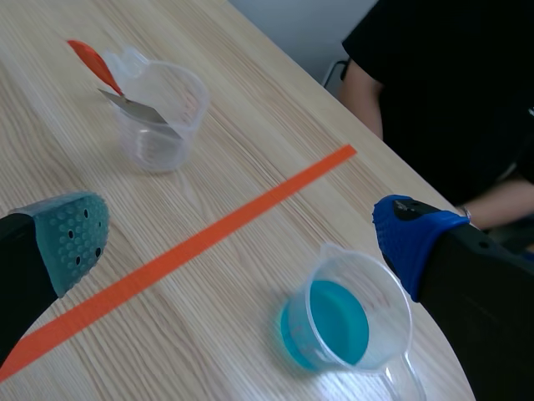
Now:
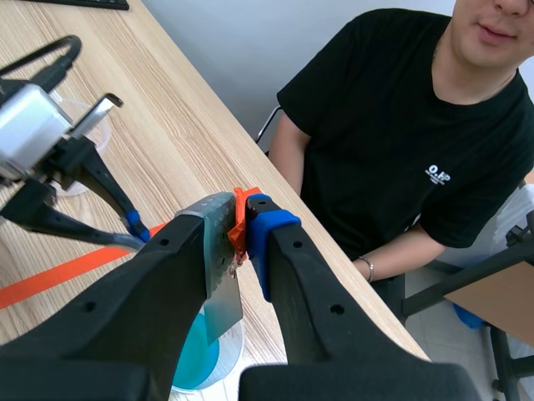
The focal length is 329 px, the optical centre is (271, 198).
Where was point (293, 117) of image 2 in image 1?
[365, 66]
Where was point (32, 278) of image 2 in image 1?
[153, 262]
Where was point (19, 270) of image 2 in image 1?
[139, 255]
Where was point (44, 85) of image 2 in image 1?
moved
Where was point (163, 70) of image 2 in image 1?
[223, 30]
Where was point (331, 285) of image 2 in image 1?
on the gripper
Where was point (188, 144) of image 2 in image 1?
[270, 106]
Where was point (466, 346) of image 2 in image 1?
out of view
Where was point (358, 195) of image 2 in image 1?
[449, 143]
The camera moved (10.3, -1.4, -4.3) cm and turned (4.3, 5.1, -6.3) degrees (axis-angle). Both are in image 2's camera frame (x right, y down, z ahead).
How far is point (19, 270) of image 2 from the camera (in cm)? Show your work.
Match in image 1: (139, 255)
Lens distortion: too large to triangulate
Estimated depth ≈ 33.4 cm
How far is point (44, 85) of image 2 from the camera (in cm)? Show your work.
Match in image 1: it moved, so can't triangulate
Estimated depth ≈ 17.5 cm
